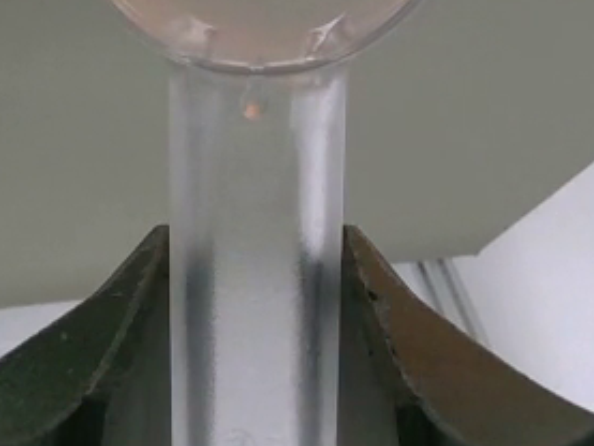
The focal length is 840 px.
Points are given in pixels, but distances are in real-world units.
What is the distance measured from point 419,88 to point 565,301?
34.8 cm

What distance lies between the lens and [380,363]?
89 millimetres

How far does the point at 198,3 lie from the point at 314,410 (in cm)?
6.4

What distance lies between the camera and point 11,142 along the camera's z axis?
1.407 ft

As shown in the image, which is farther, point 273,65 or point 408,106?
point 408,106

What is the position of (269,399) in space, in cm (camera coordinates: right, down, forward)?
(-0.4, 2.6, 12.8)

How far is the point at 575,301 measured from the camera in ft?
2.531

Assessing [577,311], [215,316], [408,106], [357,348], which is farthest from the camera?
[577,311]

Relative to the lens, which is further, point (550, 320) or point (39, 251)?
point (550, 320)

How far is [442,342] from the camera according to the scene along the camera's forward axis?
0.304ft

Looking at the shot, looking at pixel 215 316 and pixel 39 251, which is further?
pixel 39 251

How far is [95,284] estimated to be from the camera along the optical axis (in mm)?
628

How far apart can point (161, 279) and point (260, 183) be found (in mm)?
19

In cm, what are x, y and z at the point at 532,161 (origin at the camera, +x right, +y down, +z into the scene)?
(19.3, -5.1, 69.1)

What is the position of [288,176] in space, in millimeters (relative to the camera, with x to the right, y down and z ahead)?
(-1, -7, 117)

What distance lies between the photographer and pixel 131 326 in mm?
95

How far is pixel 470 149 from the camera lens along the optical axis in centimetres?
62.8

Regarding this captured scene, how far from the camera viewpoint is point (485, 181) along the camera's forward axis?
69.7 centimetres

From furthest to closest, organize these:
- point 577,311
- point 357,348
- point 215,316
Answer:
1. point 577,311
2. point 215,316
3. point 357,348

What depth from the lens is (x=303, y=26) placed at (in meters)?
0.107

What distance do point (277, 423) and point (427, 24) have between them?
1.192 ft

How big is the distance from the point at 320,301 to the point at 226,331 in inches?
0.57

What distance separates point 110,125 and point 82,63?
0.059 metres
